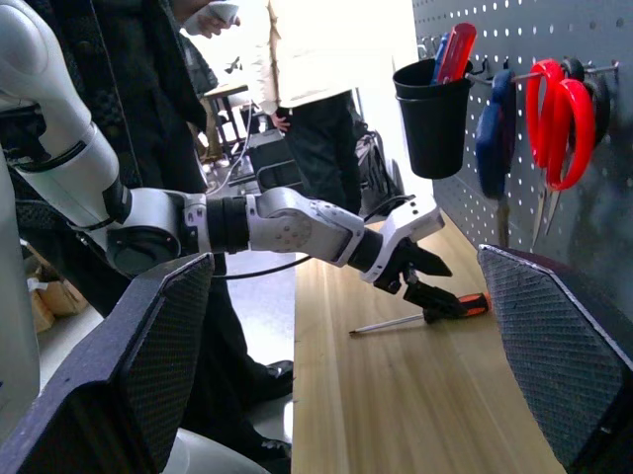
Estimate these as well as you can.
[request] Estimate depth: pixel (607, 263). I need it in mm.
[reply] Roughly 315 millimetres.
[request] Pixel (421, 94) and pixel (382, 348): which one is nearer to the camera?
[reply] Pixel (421, 94), it seems.
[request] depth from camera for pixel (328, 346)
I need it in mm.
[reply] It's roughly 490 millimetres from the lens.
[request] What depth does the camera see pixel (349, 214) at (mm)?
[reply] 433 millimetres from the camera.
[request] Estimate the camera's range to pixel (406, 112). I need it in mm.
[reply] 422 millimetres or so.
